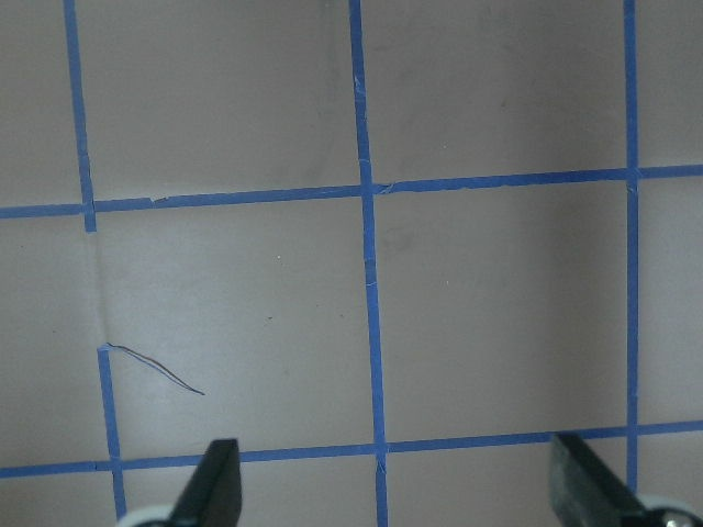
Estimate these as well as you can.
The spot at pixel column 20, row 383 lies at roughly 18.2 inches from the camera.
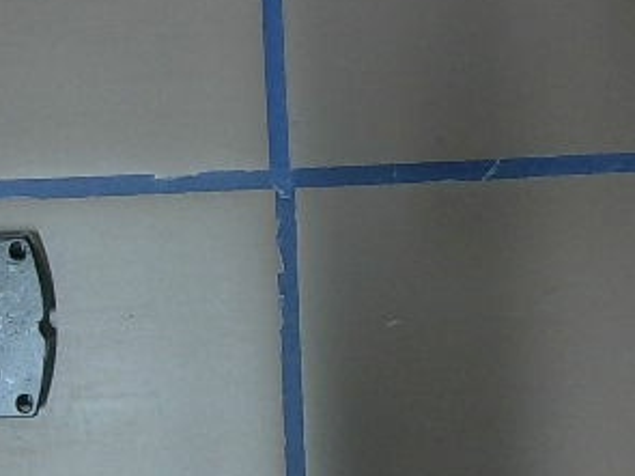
The spot at pixel column 580, row 20 lies at roughly 19.2 inches from the camera.
